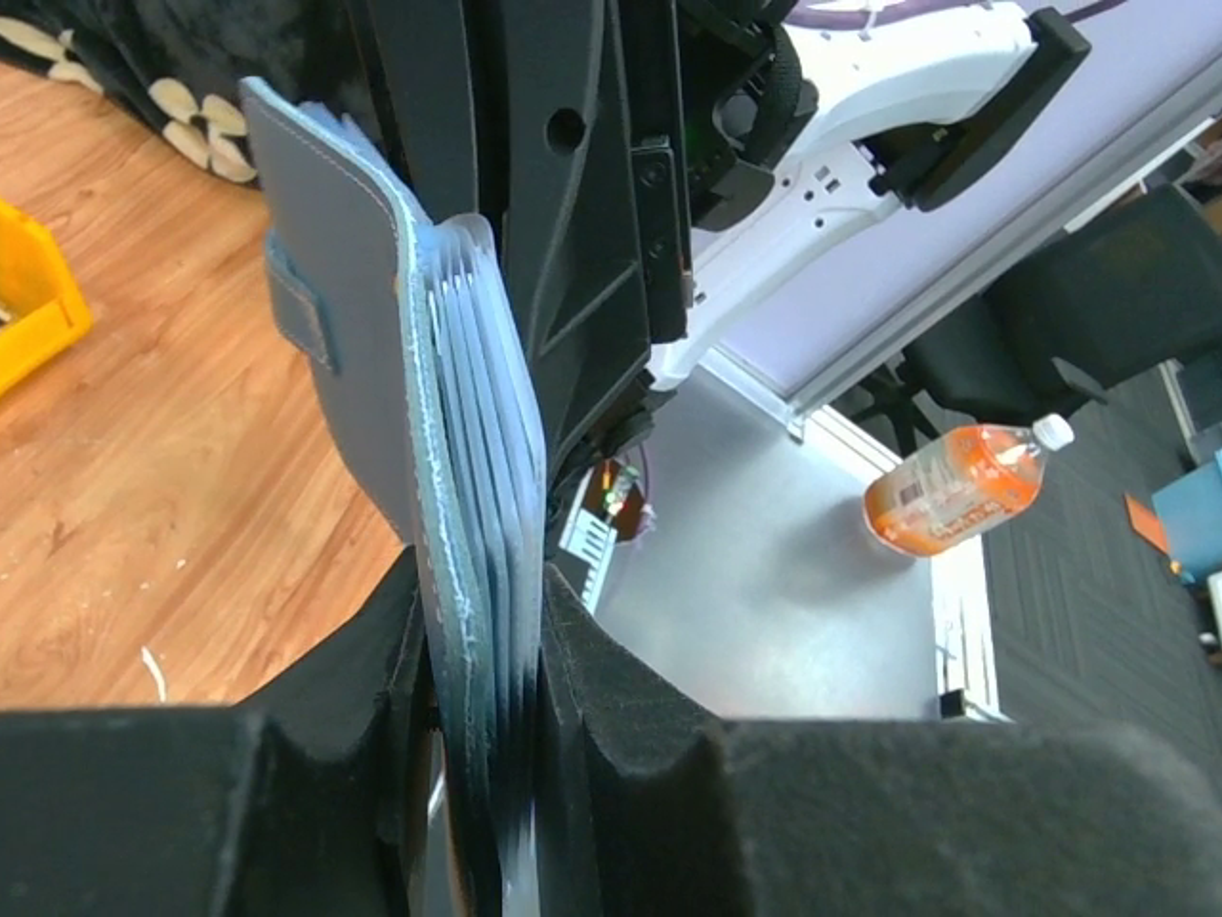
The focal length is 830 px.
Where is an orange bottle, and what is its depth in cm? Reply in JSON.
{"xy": [965, 482], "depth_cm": 80.3}
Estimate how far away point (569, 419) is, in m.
0.190
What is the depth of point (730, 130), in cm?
29.5
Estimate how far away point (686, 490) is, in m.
0.785
